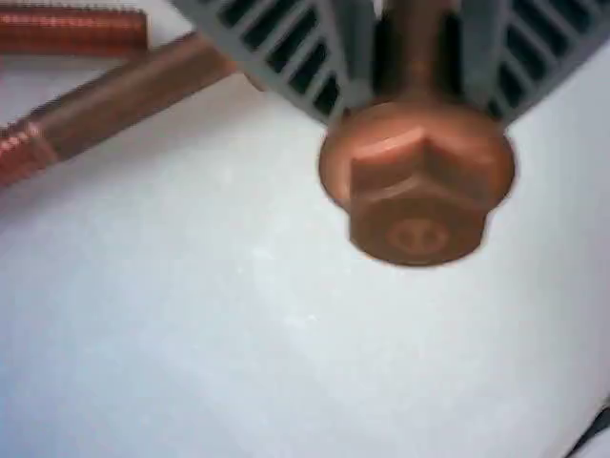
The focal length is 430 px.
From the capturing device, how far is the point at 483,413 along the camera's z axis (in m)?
0.223

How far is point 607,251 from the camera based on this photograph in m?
0.191

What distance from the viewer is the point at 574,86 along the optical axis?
168 millimetres

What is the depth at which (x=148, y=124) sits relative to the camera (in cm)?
18.8

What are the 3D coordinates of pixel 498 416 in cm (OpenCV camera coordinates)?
(10.0, 9.6, 22.3)

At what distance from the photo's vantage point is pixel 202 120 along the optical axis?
186 millimetres

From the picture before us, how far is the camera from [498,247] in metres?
0.194

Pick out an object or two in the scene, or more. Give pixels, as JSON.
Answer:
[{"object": "bolt", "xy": [416, 186]}]

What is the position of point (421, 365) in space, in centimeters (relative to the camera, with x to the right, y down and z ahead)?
(5.9, 6.9, 21.7)

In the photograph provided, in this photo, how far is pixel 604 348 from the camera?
0.206m

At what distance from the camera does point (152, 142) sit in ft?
0.624
